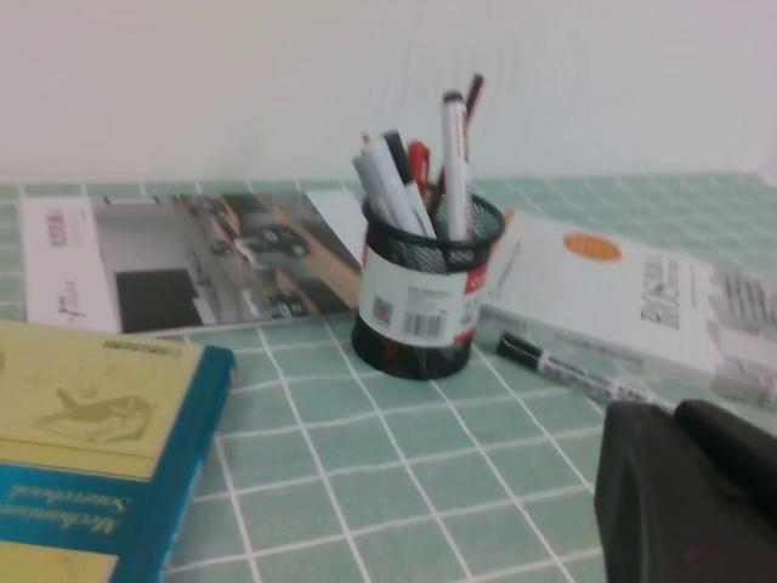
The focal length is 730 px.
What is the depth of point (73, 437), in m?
0.367
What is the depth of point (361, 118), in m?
0.711
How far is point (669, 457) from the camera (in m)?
0.094
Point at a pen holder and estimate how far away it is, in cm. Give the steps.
Position in the image: (421, 282)
Opposite edges: (360, 278), (482, 291)
Apparent span = √((482 - 360)² + (291 - 278)²) = 123 px
Real span ≈ 8.0 cm
Depth = focal length × real span / apparent span = 730 × 8.0 / 123 = 47.5 cm
